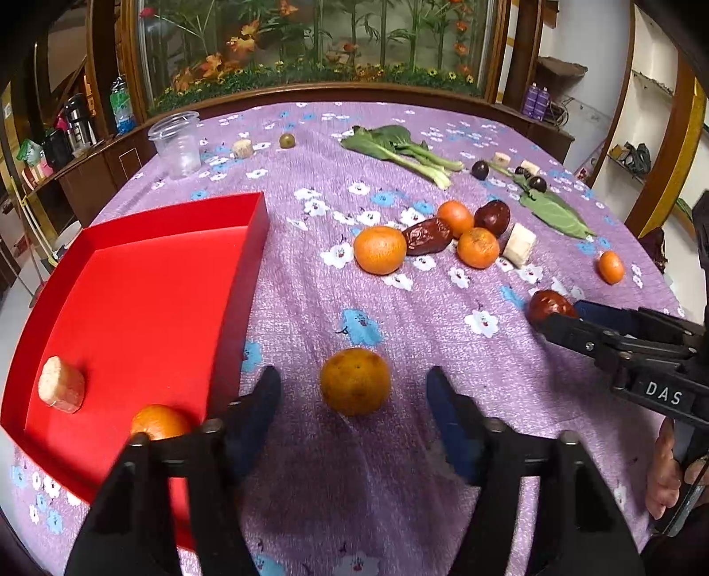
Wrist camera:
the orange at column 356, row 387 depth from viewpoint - 11.3 centimeters.
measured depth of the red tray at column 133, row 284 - 17.5 centimeters.
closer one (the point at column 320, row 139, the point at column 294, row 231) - The point at column 294, row 231.
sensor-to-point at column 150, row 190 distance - 28.1 centimeters.
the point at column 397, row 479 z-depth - 10.8 centimeters.
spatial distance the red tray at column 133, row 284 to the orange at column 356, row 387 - 20.4 centimeters.
